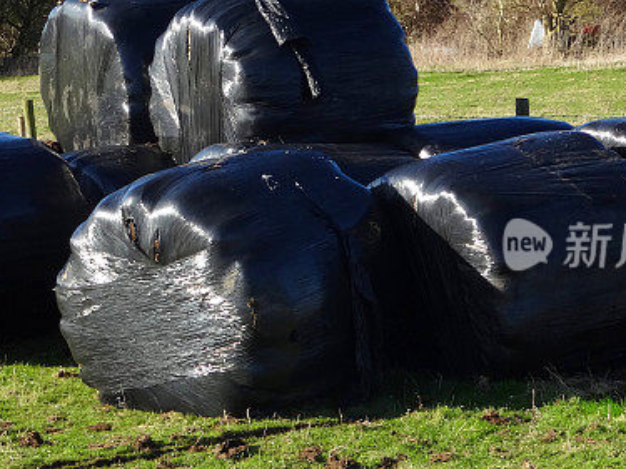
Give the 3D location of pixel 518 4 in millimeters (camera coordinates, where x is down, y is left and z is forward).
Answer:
(-5656, -5012, 29717)

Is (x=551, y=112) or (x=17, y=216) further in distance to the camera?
(x=551, y=112)

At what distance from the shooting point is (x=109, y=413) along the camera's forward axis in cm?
648

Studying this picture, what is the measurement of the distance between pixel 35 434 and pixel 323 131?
123 inches

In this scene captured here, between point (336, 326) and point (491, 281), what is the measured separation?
0.86 meters

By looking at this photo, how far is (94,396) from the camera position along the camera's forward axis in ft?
22.2

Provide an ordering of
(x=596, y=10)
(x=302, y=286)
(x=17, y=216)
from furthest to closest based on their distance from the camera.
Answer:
(x=596, y=10), (x=17, y=216), (x=302, y=286)

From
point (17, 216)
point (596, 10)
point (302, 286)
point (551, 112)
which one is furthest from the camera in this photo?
point (596, 10)

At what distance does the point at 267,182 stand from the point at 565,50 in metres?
21.8

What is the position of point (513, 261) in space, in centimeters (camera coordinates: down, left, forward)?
(14, -105, 634)

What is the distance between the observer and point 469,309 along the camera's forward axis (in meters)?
6.50

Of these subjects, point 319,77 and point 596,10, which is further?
point 596,10

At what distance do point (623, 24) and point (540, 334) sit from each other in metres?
22.8

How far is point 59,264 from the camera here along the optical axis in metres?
7.63

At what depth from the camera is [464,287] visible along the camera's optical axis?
21.3 ft

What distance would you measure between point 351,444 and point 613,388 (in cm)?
164

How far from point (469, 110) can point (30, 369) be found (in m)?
13.4

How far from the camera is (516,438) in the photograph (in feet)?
19.3

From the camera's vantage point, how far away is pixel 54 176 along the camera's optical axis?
25.4 ft

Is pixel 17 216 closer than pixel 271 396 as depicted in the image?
No

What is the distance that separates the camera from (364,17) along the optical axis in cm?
824

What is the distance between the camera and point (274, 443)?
5847 mm

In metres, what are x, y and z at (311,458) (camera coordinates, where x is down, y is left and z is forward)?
(1.07, 0.01, 5.66)
